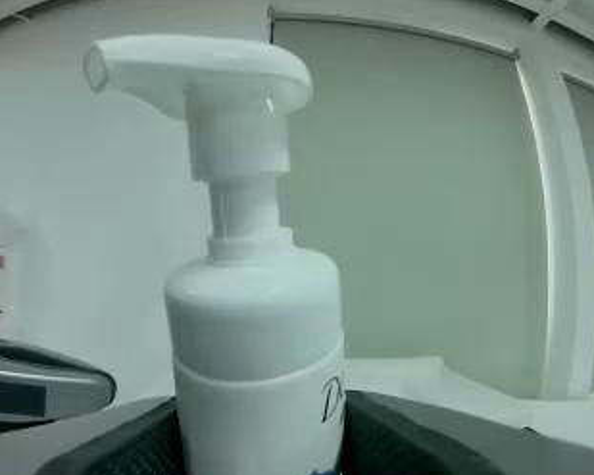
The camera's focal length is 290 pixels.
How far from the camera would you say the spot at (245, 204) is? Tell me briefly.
Depth: 6.6 centimeters.

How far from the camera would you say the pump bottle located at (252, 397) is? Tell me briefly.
Depth: 6.0 centimeters.

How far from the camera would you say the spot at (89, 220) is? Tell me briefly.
Depth: 102.9 centimeters.

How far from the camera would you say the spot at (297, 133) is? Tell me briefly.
Depth: 129.7 centimeters.

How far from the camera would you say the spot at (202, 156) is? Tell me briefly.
Depth: 6.5 centimeters.

